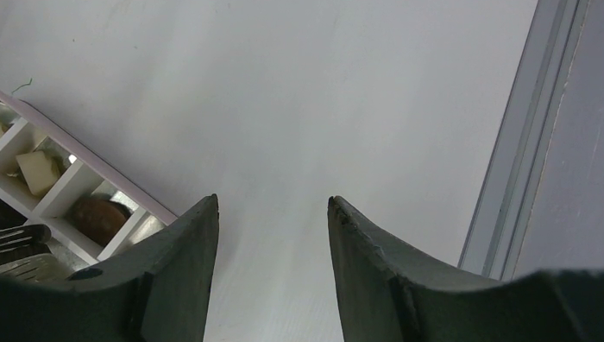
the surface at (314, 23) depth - 306 millimetres
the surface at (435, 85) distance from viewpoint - 327 millimetres
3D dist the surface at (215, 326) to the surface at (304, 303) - 68 millimetres
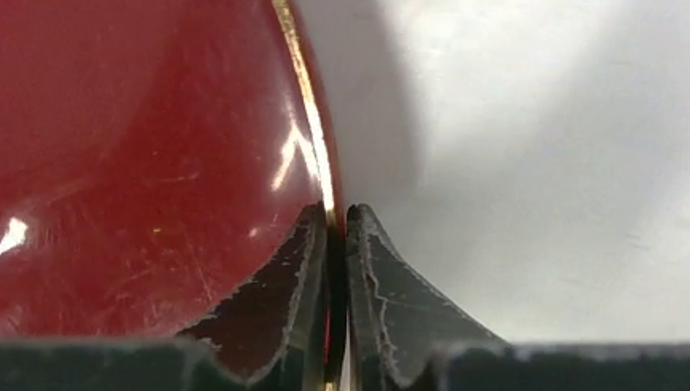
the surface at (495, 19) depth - 132 millimetres
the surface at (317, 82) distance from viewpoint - 143 millimetres
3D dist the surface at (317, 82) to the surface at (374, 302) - 64 millimetres
